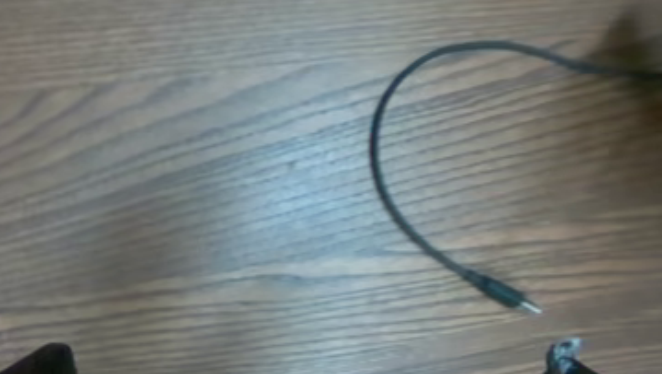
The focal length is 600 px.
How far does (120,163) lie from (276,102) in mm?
100

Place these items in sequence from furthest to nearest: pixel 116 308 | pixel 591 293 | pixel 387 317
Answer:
1. pixel 591 293
2. pixel 387 317
3. pixel 116 308

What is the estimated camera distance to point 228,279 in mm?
355

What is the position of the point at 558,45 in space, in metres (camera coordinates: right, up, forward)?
(0.154, 0.096, 0.406)

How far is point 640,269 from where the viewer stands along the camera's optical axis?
40.2cm

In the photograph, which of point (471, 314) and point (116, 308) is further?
point (471, 314)

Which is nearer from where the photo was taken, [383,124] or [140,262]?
[140,262]

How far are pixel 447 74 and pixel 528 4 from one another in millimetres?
78

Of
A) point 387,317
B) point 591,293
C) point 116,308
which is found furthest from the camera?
point 591,293

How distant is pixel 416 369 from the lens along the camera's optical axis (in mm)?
370

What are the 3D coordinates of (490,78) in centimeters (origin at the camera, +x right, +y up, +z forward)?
(10.5, 7.2, 39.5)

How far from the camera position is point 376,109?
0.379m

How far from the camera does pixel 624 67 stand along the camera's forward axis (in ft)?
1.354

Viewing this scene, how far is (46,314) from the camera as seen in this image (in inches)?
13.19

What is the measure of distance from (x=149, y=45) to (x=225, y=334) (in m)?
0.179

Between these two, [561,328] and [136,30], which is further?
[561,328]

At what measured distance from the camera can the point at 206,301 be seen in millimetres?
351

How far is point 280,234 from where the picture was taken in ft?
1.188

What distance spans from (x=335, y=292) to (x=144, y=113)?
6.20 inches

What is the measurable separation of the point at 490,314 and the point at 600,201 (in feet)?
0.353

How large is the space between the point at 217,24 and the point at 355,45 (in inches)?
3.45

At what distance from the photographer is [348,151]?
1.227 feet

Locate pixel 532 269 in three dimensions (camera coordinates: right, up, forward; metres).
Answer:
(0.129, -0.053, 0.388)
